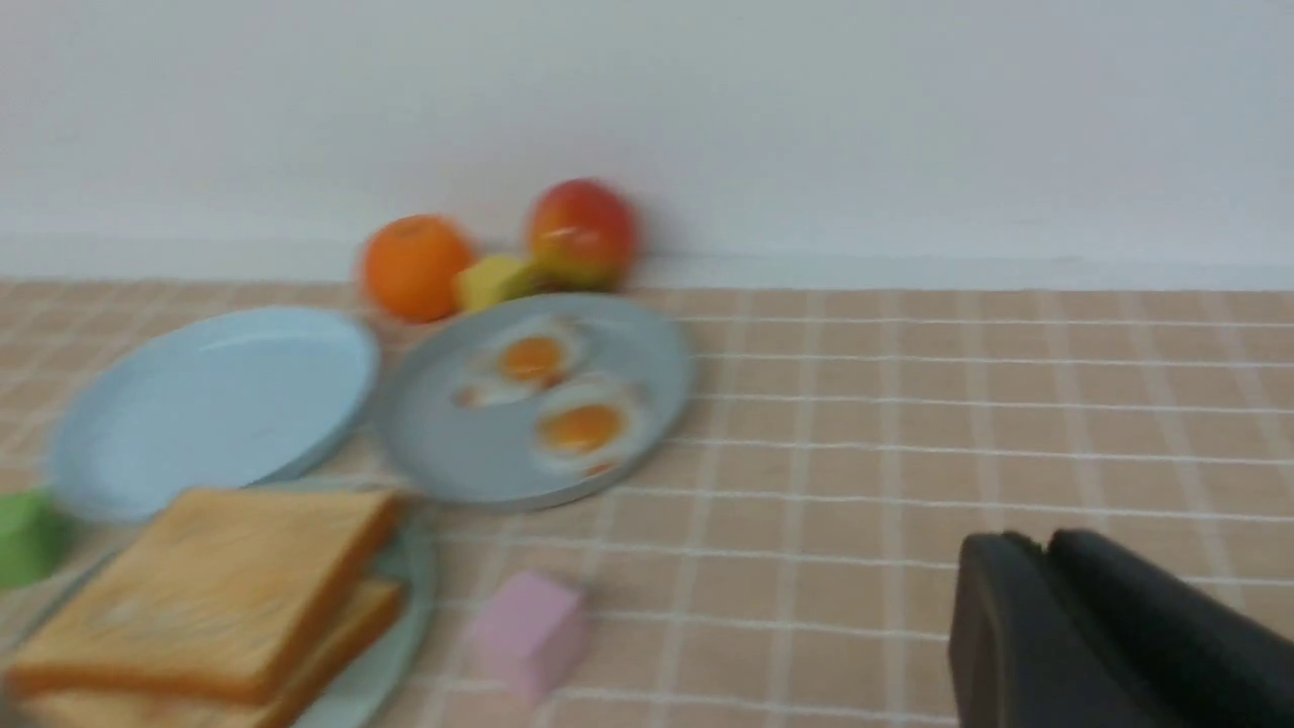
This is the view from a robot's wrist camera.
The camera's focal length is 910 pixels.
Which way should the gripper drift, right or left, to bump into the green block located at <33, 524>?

Left.

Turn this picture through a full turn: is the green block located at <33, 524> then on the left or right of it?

Left.

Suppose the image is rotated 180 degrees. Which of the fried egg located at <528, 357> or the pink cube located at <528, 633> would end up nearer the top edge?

The pink cube.

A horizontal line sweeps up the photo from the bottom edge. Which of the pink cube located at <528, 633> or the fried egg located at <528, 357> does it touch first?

The pink cube.

